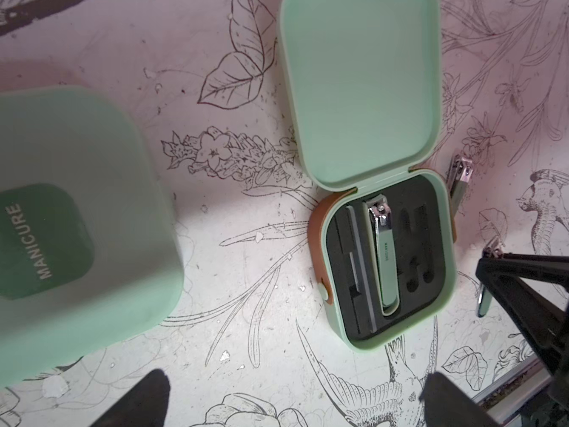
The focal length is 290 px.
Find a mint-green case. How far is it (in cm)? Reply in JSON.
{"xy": [44, 265], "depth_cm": 12.1}
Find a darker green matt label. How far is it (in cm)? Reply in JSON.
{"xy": [21, 233], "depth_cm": 11.6}
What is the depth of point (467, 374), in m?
0.278
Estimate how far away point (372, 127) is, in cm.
20.1
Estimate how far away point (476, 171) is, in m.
0.246
